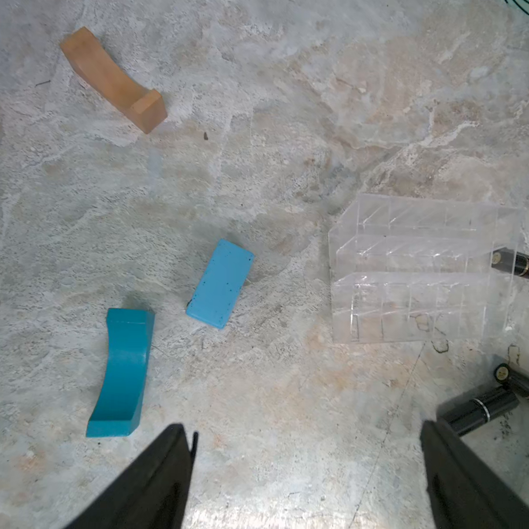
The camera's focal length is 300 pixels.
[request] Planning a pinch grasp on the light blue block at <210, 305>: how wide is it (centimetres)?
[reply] 2.8 cm, roughly.
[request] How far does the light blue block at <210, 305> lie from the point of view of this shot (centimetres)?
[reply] Around 20.8 cm.
